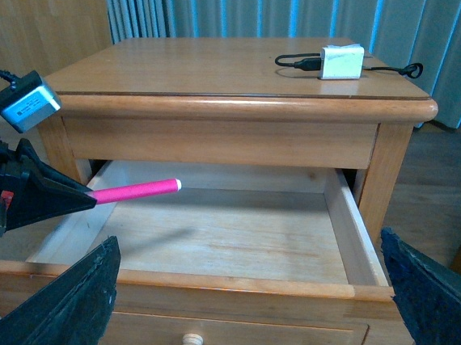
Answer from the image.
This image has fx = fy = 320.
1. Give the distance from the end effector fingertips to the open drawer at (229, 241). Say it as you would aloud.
three hundred fifty millimetres
